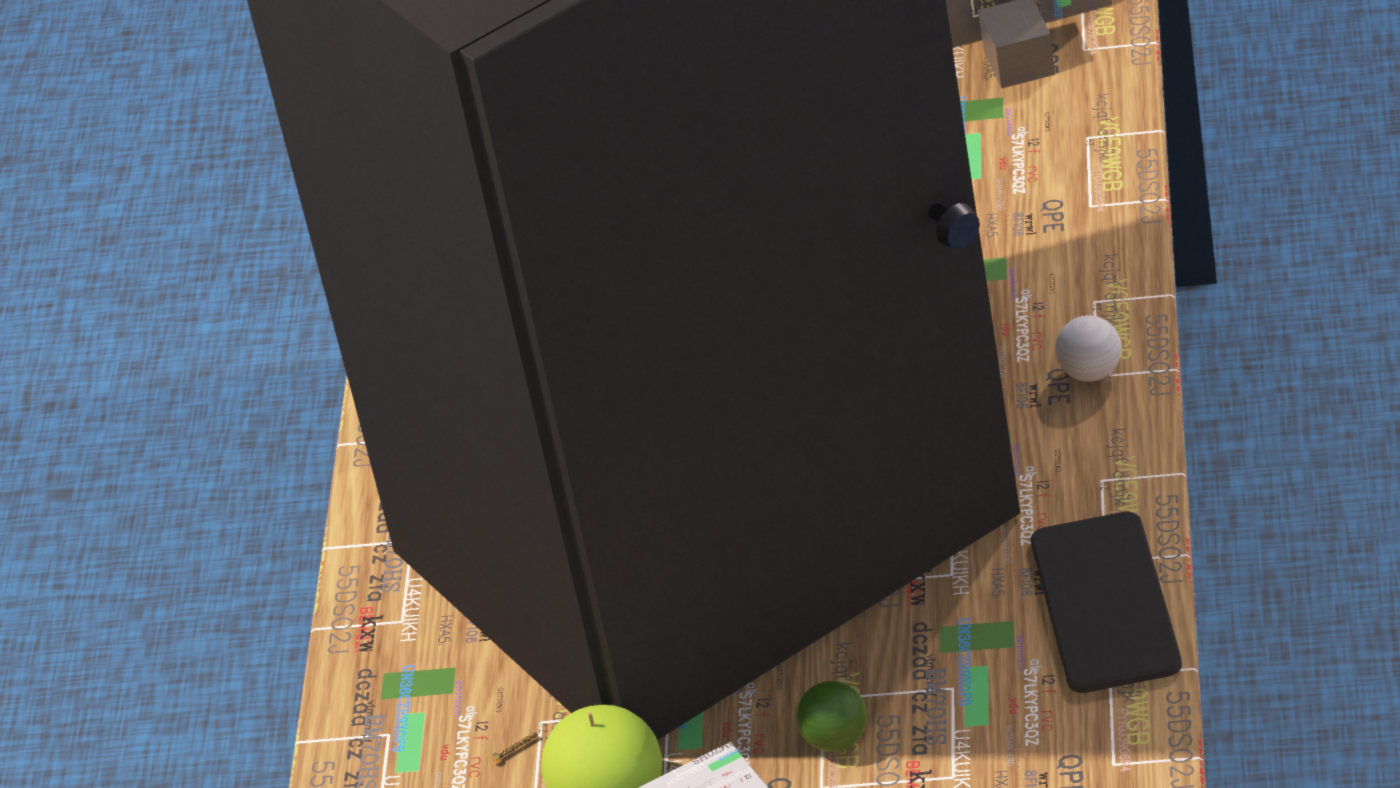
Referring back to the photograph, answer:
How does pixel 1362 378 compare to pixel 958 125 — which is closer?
pixel 958 125

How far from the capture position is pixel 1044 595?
2.927 m

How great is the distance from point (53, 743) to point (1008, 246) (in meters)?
1.251

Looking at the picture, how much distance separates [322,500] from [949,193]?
1569 millimetres

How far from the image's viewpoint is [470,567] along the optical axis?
293.9 centimetres

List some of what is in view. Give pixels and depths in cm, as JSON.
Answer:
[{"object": "bolt", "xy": [511, 748], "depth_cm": 289.4}]

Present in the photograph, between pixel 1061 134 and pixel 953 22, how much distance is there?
5.31 inches

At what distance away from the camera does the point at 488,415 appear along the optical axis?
2772 millimetres

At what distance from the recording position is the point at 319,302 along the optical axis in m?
4.493

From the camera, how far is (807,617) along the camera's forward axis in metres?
2.912

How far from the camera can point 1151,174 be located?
10.584 ft

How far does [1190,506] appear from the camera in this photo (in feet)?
13.446

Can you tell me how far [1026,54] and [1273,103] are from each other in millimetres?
1234

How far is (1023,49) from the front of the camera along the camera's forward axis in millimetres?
3305

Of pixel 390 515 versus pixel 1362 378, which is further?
pixel 1362 378

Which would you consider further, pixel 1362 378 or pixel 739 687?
pixel 1362 378

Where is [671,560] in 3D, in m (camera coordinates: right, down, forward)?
(-0.017, 0.099, 2.813)

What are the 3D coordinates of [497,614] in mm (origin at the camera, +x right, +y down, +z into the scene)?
(-126, 138, 2941)
